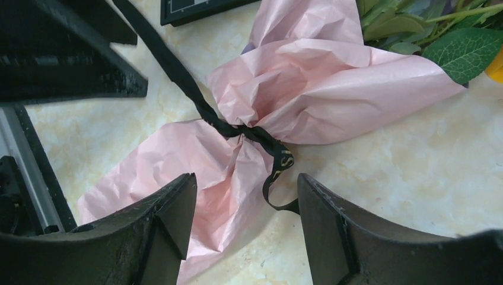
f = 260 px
**Question:** Is the pink paper @ 318,87 to be moved right or left in the image to line up with the gripper, which stays still?
**Answer:** Left.

**Question:** left or right: which way must the black ribbon @ 177,72 be moved to line up with the gripper?
**Answer:** Right.

**Question:** is the pink paper @ 318,87 closer to the camera than the black ribbon @ 177,72 or farther? one word please
**Answer:** Closer.

